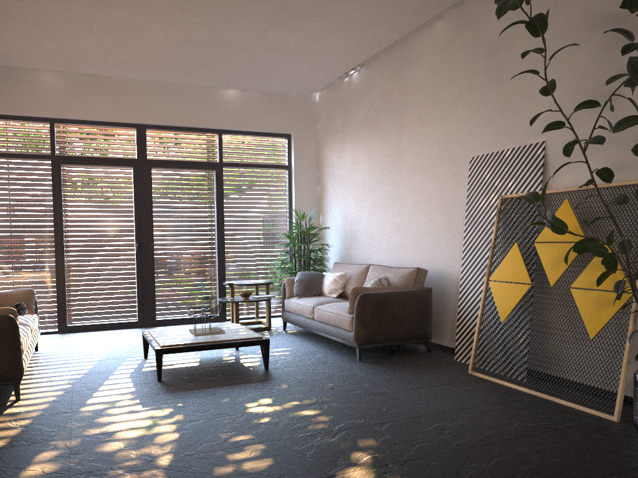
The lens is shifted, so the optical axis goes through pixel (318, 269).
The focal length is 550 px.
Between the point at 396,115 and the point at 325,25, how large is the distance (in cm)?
151

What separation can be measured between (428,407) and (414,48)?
4.24 metres

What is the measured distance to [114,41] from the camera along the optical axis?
6013mm

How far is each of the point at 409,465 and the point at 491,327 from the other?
7.93ft

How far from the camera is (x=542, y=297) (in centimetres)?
437

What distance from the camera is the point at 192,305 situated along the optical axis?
8.32 meters

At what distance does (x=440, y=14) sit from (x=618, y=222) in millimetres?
3099

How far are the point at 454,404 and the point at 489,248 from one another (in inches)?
68.3

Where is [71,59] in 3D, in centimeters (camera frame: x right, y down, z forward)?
(-295, -251, 658)

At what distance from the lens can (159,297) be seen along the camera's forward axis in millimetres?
8120

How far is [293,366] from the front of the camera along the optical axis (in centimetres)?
535

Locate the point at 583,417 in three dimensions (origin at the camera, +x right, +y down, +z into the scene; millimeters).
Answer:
(1771, 996, 3693)

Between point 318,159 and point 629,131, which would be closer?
point 629,131

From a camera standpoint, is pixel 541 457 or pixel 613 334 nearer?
pixel 541 457

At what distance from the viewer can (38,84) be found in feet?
23.7

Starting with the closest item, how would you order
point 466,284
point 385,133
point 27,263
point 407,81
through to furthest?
point 466,284 < point 407,81 < point 385,133 < point 27,263

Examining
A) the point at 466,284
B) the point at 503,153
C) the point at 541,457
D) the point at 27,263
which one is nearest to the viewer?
the point at 541,457

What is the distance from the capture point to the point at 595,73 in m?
4.14

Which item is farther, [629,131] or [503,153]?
[503,153]

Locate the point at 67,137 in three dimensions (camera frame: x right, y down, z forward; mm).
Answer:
(-3434, -1806, 7537)

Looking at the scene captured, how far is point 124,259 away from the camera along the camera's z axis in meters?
7.90

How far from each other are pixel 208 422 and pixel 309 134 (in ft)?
19.7

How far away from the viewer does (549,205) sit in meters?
4.49
